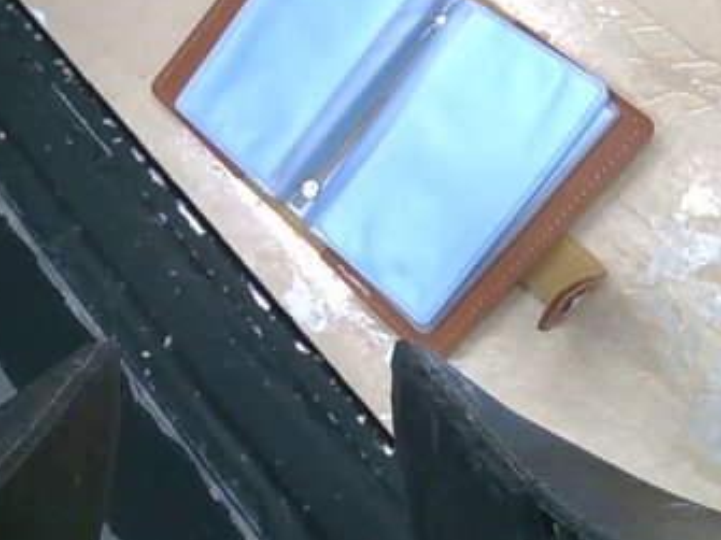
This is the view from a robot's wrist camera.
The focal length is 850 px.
(1) L/R offset to the brown bifold card holder near [429, 145] from the tips (millimeters)? Tell me briefly.
Solution: For the brown bifold card holder near [429, 145]: 58 millimeters right.
(2) Robot self-check: advance 200 millimeters in gripper direction; still short of the brown bifold card holder near [429, 145]? Return a boolean.
Solution: false
